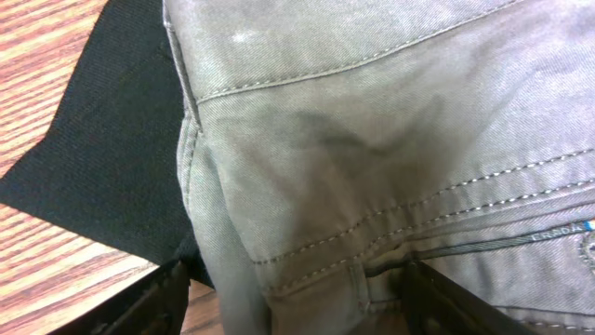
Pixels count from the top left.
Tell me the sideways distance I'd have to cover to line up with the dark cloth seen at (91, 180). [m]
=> left by 0.076 meters
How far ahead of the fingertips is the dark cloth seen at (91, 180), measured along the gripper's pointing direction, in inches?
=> 1.1 inches
